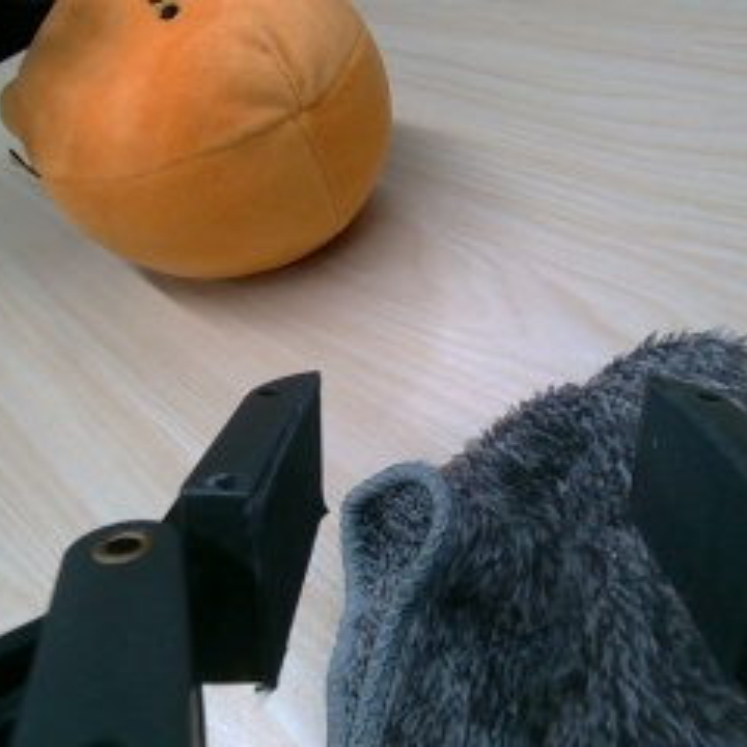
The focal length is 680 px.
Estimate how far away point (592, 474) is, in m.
0.137
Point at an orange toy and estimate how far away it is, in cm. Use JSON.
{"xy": [197, 110], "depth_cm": 19.6}
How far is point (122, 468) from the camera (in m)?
0.216
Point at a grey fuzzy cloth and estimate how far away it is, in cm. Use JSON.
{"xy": [518, 639], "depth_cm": 11.3}
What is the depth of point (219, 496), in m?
0.069
